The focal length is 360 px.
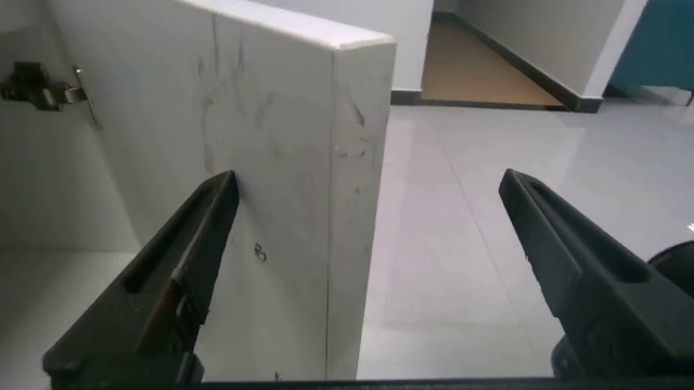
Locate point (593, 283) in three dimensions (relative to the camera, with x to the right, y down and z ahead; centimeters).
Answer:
(5.5, 1.8, 7.8)

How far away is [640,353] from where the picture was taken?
67 millimetres

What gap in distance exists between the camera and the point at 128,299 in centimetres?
7.4

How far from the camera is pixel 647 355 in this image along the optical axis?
65mm

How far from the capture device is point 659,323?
6.6cm

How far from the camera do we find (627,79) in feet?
5.858

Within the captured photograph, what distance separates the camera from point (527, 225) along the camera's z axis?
0.105m

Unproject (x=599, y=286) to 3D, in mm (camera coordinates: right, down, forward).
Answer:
(55, 19, 76)

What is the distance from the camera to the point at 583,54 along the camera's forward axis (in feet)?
5.914

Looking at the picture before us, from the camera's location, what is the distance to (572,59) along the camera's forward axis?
6.195 feet

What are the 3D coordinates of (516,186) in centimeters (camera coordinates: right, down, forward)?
(5.3, -0.4, 11.1)

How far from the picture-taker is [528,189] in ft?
0.346
